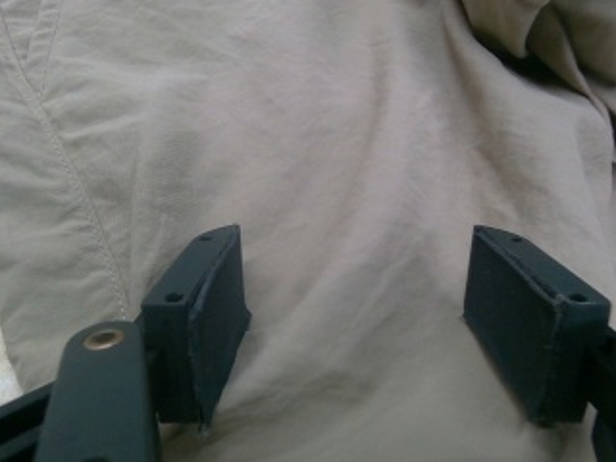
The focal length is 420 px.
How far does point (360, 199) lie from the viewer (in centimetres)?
11.5

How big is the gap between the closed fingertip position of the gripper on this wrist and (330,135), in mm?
42

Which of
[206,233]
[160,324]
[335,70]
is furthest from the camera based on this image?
[335,70]

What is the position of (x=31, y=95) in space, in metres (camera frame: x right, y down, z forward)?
(-0.077, -0.038, 0.117)

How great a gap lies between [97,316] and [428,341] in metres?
0.072

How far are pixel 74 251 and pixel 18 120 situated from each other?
5.2 cm

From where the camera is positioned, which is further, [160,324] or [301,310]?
[301,310]

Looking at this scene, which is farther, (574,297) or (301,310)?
(301,310)

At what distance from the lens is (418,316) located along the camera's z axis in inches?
3.82

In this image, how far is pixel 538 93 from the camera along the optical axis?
15.3 cm

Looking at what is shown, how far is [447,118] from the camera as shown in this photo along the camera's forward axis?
0.151 metres

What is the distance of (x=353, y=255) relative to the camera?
3.89 inches

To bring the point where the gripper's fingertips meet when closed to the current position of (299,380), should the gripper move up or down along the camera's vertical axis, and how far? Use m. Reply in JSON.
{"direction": "down", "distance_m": 0.023}

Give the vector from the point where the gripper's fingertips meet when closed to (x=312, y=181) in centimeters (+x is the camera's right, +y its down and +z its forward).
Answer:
(-1.0, -2.1, 0.4)

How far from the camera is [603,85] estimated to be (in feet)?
0.525

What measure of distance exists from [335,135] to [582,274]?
0.080 metres

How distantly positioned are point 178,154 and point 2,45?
81 millimetres

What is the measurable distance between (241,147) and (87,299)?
0.057m

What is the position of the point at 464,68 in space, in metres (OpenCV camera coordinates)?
(0.062, -0.064, 0.162)

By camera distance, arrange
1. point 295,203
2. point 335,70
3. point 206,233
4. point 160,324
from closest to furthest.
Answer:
point 160,324, point 206,233, point 295,203, point 335,70

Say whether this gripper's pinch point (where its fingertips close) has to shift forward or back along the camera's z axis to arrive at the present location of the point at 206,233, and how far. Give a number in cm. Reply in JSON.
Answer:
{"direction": "back", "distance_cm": 2.3}

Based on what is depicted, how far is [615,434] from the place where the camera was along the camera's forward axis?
0.061 m

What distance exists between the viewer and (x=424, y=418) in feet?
0.282

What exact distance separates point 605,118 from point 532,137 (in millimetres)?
46

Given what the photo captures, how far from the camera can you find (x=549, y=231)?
116mm

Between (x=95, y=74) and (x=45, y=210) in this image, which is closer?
(x=45, y=210)

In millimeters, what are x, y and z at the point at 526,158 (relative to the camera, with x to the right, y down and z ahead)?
(69, -23, 129)
